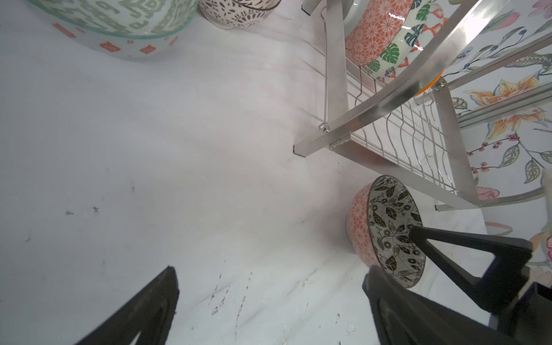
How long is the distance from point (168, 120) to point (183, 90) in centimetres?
3.5

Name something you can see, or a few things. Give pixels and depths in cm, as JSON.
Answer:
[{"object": "dish rack", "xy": [385, 104], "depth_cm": 15.7}]

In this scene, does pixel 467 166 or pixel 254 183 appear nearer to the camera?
pixel 254 183

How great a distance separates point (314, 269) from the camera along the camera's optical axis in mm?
221

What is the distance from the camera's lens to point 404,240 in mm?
261

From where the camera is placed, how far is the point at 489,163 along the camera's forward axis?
2.110ft

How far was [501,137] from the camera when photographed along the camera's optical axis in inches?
24.96

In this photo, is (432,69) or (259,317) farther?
(259,317)

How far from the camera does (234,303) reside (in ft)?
0.557

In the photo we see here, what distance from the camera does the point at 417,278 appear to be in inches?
8.75

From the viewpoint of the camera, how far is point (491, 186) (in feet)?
2.055

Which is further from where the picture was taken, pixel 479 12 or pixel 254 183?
pixel 254 183

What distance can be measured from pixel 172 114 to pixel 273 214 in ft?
0.448

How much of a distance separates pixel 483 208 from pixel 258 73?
0.833 meters

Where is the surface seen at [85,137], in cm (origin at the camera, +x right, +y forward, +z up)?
(-14.1, 14.5, 2.1)

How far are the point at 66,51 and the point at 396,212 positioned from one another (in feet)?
1.262

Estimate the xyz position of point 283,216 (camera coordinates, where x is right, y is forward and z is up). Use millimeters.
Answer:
(11, 218, -51)

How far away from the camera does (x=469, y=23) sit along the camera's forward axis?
0.118m
